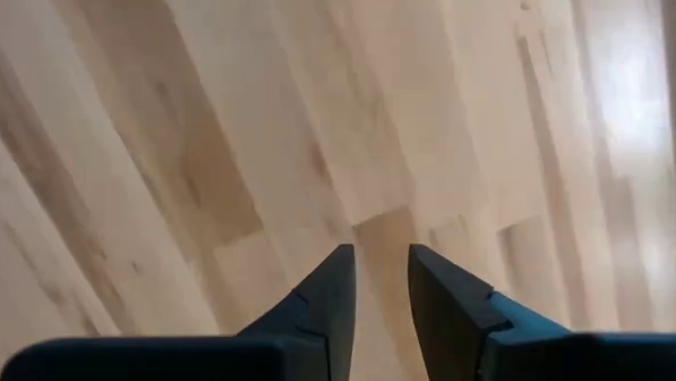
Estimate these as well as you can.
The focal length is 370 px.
Compared with the surface at column 160, row 243, the surface at column 635, row 196 is farther from the lens by 7.7 cm.
Compared with the surface at column 24, row 111, the surface at column 370, row 340 is farther from the lens by 6.2 cm.
The surface at column 529, row 235 appears at a camera distance of 24.8 cm.
The distance between the lens and the surface at column 541, row 213 is 24.7 cm.
The Euclidean distance from the surface at column 24, row 111 to the surface at column 613, row 117 measures 34.1 cm.
The distance from the camera to the surface at column 613, row 117 is 25.0 cm.
The estimated distance from the surface at column 370, row 340 to the surface at column 529, row 235 is 12.9 cm.
